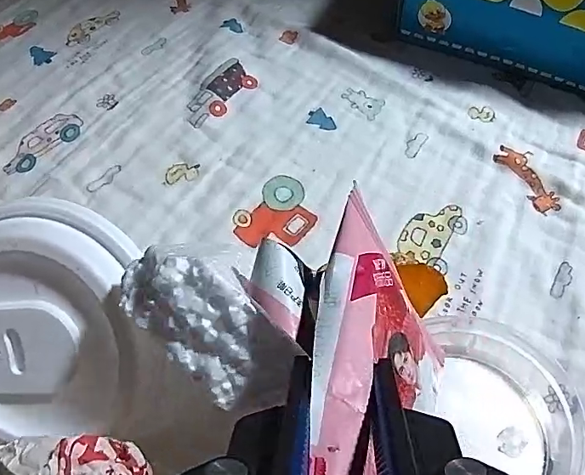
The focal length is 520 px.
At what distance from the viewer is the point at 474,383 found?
0.20 meters

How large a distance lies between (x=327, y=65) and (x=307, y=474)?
0.28 m

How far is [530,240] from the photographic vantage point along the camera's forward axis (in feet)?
0.79

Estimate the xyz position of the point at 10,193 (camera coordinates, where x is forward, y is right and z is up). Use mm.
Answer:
(248, -150, 23)

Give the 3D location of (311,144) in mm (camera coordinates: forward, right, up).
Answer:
(275, 10, 50)

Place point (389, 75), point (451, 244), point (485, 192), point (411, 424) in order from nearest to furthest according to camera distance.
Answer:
point (411, 424), point (451, 244), point (485, 192), point (389, 75)

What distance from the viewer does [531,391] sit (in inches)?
7.57

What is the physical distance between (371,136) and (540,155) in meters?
0.10

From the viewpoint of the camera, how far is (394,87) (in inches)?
12.09

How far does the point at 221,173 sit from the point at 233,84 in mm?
71

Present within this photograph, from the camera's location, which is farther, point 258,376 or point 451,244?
point 451,244

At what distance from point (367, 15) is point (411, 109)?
112 millimetres

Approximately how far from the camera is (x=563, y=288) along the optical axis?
22.2 centimetres

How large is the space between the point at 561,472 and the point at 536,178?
15.9 cm

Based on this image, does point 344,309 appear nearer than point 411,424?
No

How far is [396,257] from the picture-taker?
233 mm

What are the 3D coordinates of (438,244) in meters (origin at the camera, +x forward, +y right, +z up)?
(0.238, 0.068, -0.003)

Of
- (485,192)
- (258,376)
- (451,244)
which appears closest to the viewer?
(258,376)

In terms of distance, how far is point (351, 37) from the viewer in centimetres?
34.0

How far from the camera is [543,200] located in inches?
10.07

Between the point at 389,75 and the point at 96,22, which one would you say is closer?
the point at 389,75

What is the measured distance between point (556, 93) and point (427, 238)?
0.17m

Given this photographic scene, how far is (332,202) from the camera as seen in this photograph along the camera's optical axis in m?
0.25
